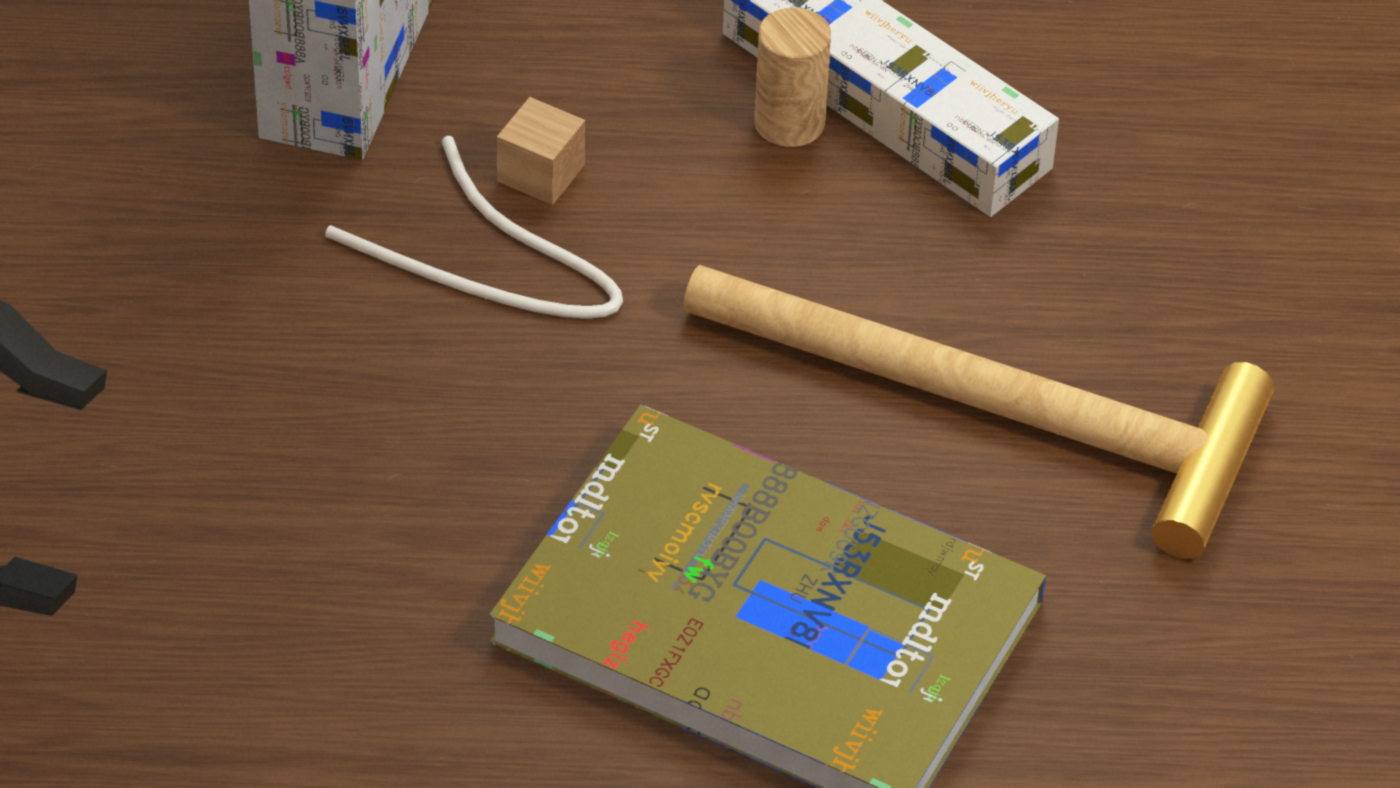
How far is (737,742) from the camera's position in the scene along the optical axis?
1.992 metres

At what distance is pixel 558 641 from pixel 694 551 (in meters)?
0.084

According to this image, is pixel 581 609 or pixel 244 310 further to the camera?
pixel 244 310

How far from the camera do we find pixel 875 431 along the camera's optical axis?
212.6 centimetres

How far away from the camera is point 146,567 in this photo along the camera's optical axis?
205.7 centimetres

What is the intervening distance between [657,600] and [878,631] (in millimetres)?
105

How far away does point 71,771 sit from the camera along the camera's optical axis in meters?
1.978

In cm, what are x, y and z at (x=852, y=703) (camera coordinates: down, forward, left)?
(14.3, 198.9, -7.1)

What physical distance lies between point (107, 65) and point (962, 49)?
455 millimetres

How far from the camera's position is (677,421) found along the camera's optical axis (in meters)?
2.098

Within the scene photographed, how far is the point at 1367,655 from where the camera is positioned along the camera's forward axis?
204.3 centimetres

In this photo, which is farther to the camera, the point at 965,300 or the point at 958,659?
the point at 965,300

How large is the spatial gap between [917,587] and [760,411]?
147 millimetres

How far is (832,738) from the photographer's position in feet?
6.482

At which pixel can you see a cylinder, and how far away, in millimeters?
(792,76), 2211 millimeters

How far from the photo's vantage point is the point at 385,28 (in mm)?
2223

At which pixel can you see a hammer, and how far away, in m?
(1020, 396), 2.113 m

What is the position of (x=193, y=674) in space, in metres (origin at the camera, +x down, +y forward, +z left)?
(0.132, 2.016, 0.238)

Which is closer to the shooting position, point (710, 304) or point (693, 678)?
point (693, 678)
